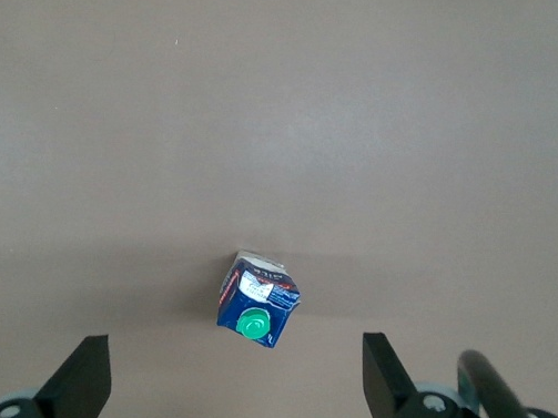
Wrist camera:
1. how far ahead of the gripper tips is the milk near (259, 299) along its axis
26.9 centimetres
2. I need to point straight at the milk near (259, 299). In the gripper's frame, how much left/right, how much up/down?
Right: 0.8 centimetres, then down: 9.0 centimetres
